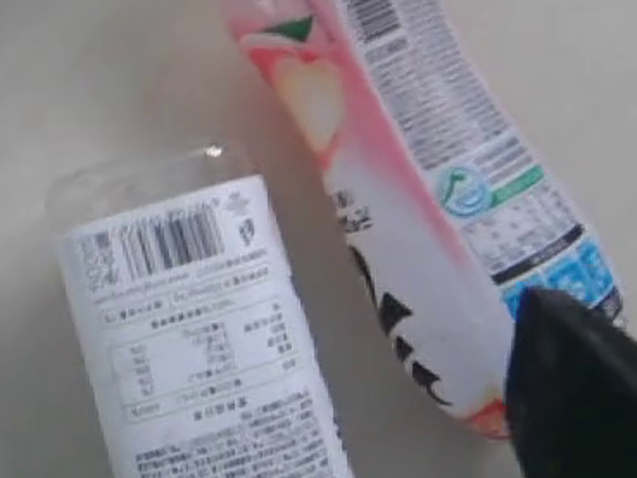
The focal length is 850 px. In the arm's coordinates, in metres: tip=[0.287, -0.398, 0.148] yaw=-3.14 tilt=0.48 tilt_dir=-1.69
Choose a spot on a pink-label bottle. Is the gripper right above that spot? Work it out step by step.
Pink-label bottle: at (411, 114)
Spot straight below the gripper: (217, 285)
Offset right in the picture ≈ 0.052 m
Offset up in the picture ≈ 0.045 m
Picture right, in the arm's axes = (cos(yaw), sin(yaw)) = (cos(-3.14), sin(-3.14)) = (-1.000, -0.002)
Picture up, in the arm's axes = (-sin(yaw), cos(yaw)) = (0.002, -1.000)
Move = offset right · picture right + offset up · picture up = 0.052 · (-1.000, -0.002) + 0.045 · (0.002, -1.000) = (-0.052, -0.045) m
New position = tip + move = (0.287, -0.398) + (-0.052, -0.045) = (0.235, -0.443) m
Distance to move = √((-0.052)² + (-0.045)²) = 0.069 m
Lined up (within 0.02 m)? 0.069 ≥ 0.02, so no
